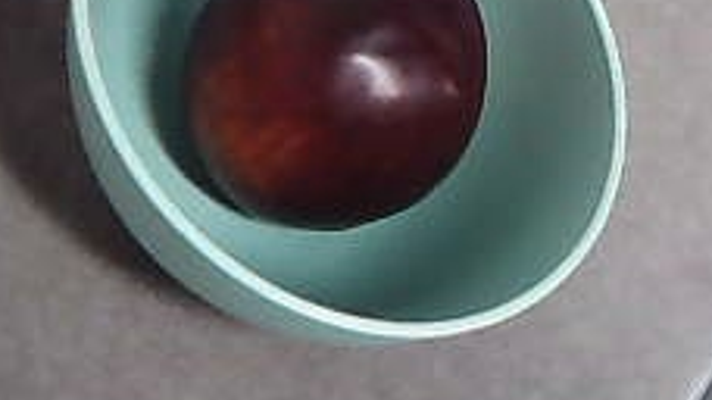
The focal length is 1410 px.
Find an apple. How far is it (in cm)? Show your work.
Location: (335, 54)
Edge pixels: (188, 78), (485, 78)
Size in the image = 485 - 188 = 297 px
Physical size ~ 6.1 cm
Depth = focal length * physical size / size in the image = 1410 * 6.1 / 297 = 29.0 cm
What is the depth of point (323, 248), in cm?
32.2
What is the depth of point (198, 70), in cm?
29.3
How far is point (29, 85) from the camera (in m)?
0.307
